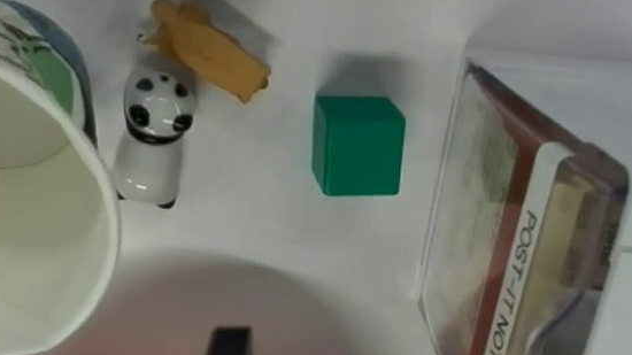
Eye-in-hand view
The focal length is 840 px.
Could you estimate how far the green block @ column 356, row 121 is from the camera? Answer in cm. Roughly 30.7 centimetres
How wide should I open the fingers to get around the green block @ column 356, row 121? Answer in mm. Roughly 33 millimetres
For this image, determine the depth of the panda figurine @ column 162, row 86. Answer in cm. Roughly 30.0 centimetres
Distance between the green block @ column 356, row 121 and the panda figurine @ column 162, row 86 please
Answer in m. Roughly 0.071 metres
